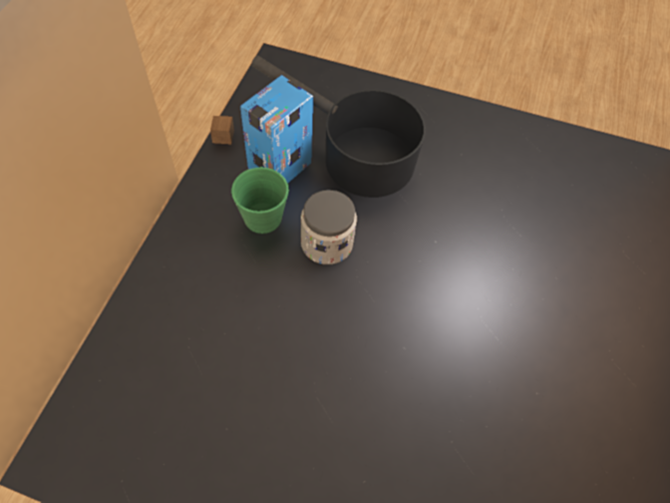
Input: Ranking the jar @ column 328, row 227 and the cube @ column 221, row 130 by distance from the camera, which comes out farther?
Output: It would be the cube.
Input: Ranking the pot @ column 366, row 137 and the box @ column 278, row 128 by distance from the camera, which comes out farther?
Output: It would be the pot.
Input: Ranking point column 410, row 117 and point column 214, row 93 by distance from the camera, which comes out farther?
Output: It would be point column 214, row 93.
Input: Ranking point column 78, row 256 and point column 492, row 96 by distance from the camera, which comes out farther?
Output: It would be point column 492, row 96.
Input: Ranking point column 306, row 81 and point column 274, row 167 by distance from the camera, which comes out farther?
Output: It would be point column 306, row 81.
